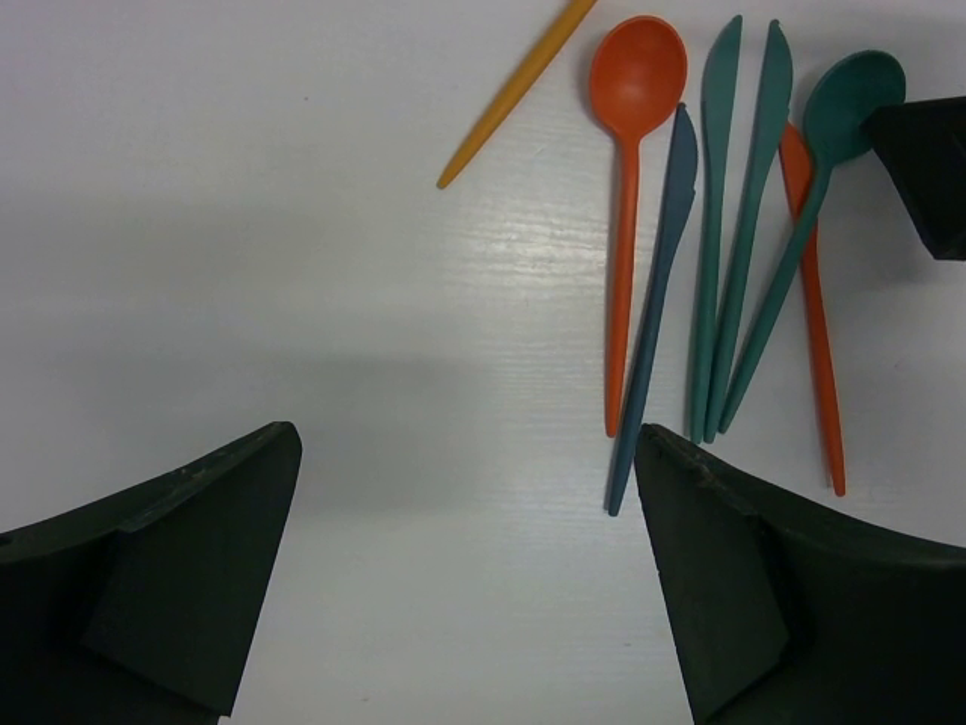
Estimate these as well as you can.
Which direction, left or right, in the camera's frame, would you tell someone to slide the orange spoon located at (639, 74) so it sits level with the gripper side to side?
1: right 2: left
2
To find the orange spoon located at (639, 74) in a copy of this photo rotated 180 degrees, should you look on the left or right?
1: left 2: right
1
